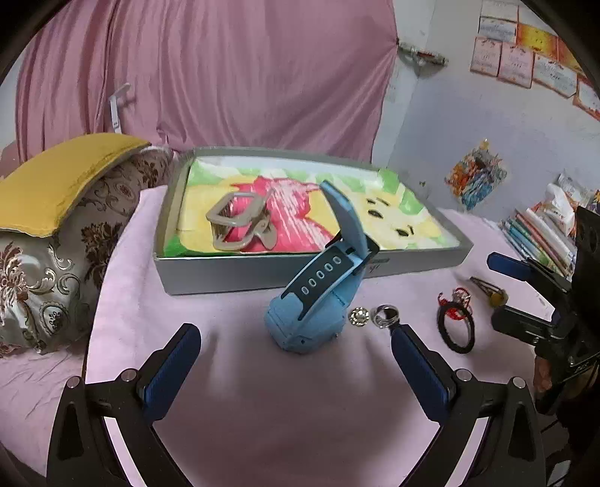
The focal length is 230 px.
is the surface at 217,91 nearer to camera compared to the surface at 367,338
Format: JSON
=> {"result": false}
Need the farther of the surface at 363,306 and the surface at 271,438 from the camera. Format: JSON
=> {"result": "surface at 363,306"}
What's the depth to the surface at 164,142 in centimetres? Format: JSON
=> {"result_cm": 99.8}
How far does the surface at 236,140 lie from the point of view of this shot in centimetres? Format: JSON
=> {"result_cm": 113.5}
